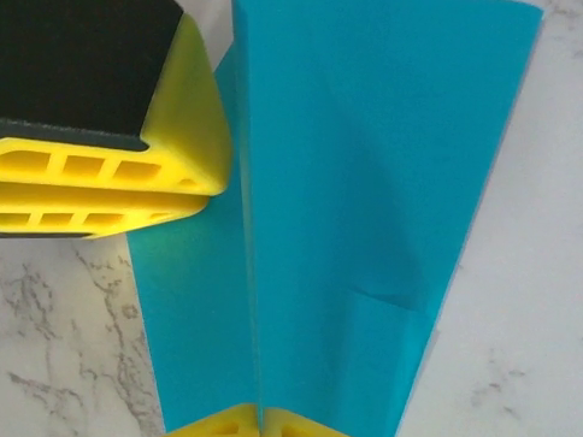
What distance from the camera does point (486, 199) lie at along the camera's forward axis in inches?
4.86

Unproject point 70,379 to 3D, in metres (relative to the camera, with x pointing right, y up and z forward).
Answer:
(-0.062, -0.045, 0.126)

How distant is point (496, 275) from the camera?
114 millimetres

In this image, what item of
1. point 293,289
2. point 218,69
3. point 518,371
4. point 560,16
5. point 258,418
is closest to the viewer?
point 258,418

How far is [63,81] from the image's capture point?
84mm

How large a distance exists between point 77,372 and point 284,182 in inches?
3.14

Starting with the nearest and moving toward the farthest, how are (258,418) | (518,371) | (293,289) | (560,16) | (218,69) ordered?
(258,418)
(518,371)
(293,289)
(560,16)
(218,69)

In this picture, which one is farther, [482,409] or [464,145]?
[464,145]

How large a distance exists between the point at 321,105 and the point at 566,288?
8.2 centimetres

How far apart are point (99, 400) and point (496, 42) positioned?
151mm

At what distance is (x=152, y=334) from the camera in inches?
4.98

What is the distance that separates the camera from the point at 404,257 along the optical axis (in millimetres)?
120

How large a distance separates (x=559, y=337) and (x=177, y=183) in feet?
0.302

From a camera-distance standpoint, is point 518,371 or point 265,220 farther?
point 265,220

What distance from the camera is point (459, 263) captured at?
0.384ft

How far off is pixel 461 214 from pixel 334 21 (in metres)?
0.081

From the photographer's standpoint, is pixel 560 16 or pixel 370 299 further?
pixel 560 16

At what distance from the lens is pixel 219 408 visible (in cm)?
11.3

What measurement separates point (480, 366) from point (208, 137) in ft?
0.265

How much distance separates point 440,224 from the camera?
122 millimetres

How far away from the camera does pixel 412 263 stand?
119 mm

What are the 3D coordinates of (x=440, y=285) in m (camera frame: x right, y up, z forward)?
(0.035, -0.016, 0.115)

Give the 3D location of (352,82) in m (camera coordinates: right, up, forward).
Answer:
(0.018, 0.041, 0.148)
